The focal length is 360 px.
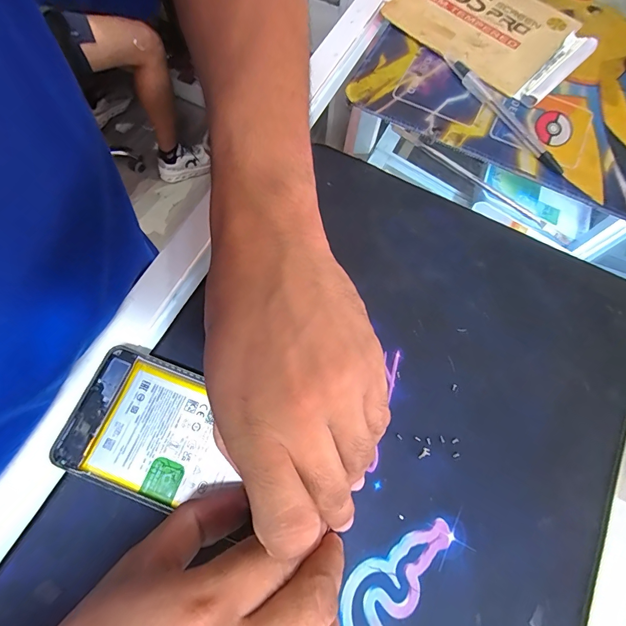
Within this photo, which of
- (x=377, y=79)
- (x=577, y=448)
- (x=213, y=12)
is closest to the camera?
(x=213, y=12)

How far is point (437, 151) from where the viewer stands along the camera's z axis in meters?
0.29

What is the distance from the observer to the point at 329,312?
0.15m

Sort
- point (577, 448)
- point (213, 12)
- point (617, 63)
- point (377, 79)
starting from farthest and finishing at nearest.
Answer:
point (617, 63)
point (377, 79)
point (577, 448)
point (213, 12)

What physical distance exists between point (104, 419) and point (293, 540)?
0.490 ft

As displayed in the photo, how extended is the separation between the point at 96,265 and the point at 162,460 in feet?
0.40

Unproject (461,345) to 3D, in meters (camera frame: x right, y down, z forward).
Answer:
(0.101, 0.023, 0.245)

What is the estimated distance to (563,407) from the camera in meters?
0.24

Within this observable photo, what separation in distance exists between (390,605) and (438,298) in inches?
7.30

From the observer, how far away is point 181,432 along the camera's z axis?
0.692 ft

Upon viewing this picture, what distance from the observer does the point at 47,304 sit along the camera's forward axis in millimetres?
186

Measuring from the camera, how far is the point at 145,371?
22.2cm

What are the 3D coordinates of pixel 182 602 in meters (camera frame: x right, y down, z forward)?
(-0.042, 0.093, 0.115)

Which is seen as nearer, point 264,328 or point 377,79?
point 264,328

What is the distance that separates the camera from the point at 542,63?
339 mm

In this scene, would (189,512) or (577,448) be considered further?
(577,448)

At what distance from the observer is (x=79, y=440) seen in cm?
20.7

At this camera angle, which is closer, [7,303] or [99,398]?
[7,303]

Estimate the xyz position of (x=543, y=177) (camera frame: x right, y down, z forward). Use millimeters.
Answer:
(191, -112, 297)

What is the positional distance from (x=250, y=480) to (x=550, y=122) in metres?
0.37

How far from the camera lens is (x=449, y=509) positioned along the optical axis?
0.693 feet

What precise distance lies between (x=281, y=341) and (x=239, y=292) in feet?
0.10

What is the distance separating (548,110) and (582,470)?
300mm
